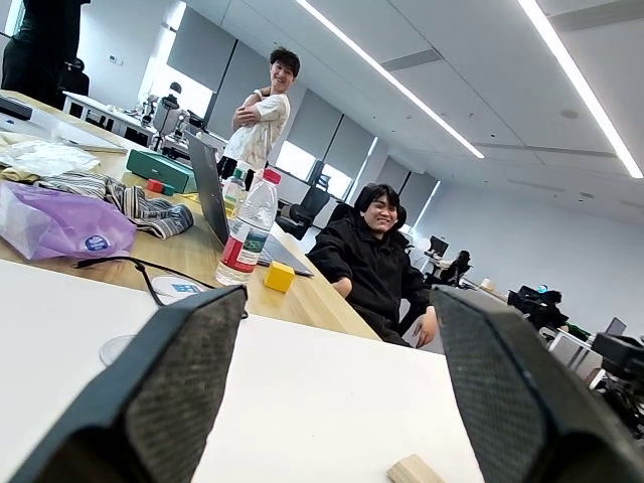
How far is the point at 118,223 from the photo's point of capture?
44.0 cm

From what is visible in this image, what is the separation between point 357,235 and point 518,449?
1376 mm

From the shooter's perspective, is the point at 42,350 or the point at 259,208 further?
the point at 259,208

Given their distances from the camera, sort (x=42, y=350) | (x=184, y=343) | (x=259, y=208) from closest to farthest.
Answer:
(x=184, y=343) < (x=42, y=350) < (x=259, y=208)

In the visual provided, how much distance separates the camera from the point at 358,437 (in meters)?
0.33

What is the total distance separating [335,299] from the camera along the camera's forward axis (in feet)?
2.59

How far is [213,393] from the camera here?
77 millimetres

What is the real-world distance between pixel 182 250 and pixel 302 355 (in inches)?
14.55

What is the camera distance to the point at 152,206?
0.71 m

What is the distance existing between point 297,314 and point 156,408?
53.9 cm

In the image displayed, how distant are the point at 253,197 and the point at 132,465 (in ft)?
1.73

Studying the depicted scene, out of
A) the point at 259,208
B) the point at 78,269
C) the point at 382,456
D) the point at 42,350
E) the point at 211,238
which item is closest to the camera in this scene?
the point at 42,350

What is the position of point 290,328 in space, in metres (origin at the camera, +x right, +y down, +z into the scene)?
(-0.068, 0.100, 0.486)

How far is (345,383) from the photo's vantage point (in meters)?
0.42

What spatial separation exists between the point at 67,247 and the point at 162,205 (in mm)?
429

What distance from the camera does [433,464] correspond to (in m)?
0.35

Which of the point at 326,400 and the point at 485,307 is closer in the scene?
the point at 485,307

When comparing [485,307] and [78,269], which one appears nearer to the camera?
[485,307]

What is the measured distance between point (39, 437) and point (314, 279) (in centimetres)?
69.0

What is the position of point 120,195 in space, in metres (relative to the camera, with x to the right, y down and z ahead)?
(-0.428, -0.142, 0.615)

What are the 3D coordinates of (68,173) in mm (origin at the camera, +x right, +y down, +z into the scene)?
(-505, -177, 583)

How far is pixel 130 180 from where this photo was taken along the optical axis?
955 mm

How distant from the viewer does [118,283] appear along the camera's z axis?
0.41m
